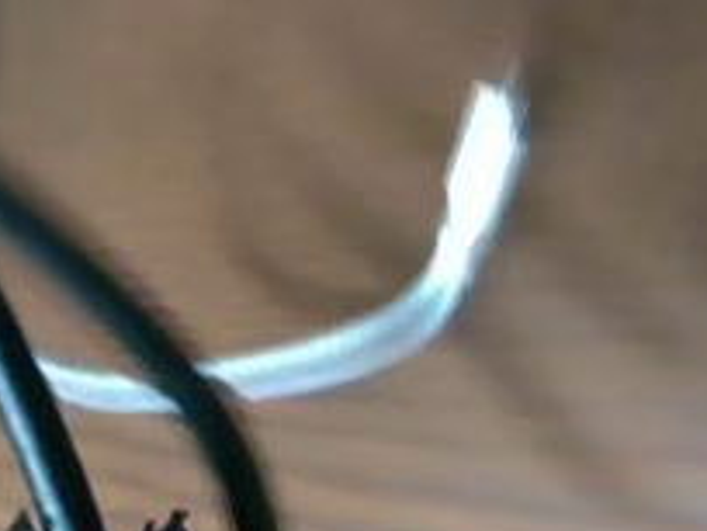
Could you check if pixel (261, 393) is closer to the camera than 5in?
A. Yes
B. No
B
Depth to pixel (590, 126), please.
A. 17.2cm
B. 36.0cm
A
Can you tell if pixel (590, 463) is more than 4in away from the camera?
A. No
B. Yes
B
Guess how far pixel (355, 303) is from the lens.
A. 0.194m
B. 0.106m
A
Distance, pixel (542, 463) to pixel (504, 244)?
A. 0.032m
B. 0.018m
A
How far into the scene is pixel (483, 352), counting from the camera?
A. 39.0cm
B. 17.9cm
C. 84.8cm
B
